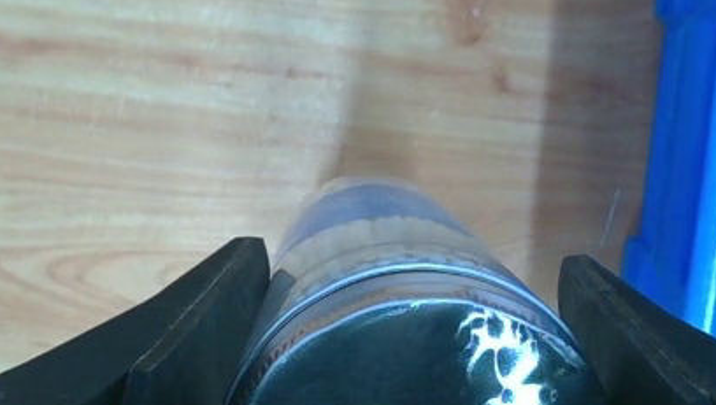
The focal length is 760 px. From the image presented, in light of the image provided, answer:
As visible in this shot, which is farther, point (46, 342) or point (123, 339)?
point (46, 342)

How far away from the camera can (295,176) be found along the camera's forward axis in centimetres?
28.5

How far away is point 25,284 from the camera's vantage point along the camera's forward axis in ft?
0.98

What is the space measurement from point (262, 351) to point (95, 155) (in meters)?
0.21

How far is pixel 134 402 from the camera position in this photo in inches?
3.43

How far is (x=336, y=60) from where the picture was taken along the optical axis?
275 mm

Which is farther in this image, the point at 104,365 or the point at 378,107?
the point at 378,107

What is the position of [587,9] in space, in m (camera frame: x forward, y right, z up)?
(0.265, 0.083, 0.070)

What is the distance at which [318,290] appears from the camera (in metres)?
0.10

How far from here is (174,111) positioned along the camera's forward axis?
11.12 inches

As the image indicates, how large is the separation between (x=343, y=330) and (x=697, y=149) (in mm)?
149

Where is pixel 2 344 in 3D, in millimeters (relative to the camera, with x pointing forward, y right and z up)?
(305, -137, -55)

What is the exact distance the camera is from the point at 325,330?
9.3 centimetres

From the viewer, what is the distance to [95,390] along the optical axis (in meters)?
0.08

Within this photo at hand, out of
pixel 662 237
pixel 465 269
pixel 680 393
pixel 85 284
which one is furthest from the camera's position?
pixel 85 284

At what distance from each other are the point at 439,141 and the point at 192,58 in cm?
9.5

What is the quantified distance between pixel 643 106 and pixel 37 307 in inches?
9.51

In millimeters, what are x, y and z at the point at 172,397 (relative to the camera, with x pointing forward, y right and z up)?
(99, -23, -25)

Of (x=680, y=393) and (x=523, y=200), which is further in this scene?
(x=523, y=200)

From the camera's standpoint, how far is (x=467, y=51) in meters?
0.27

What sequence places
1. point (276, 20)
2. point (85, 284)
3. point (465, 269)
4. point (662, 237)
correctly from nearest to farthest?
point (465, 269), point (662, 237), point (276, 20), point (85, 284)

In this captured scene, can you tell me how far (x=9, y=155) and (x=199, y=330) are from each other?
0.696ft

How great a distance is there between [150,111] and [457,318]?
215 millimetres
